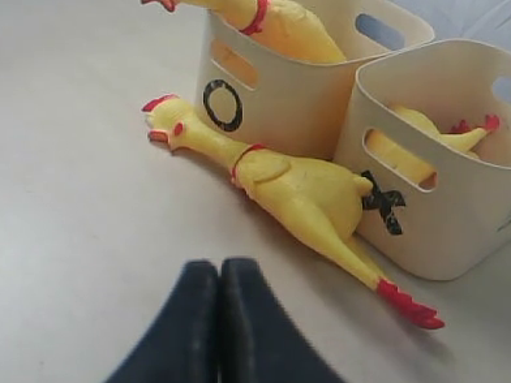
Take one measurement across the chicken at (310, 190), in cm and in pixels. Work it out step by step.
Real size ≈ 7.1 cm
Edge pixels: (285, 227), (330, 163)
Size in pixels = √((330 - 285)² + (227 - 163)²) = 78 px
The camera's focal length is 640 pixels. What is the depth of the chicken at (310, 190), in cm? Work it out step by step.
Distance from the camera = focal length · real size / size in pixels = 640 · 7.1 / 78 = 58.3 cm
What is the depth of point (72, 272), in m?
0.52
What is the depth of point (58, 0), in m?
0.94
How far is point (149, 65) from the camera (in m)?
0.83
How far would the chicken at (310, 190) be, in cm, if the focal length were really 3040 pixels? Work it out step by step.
Distance from the camera = focal length · real size / size in pixels = 3040 · 7.1 / 78 = 276.7 cm
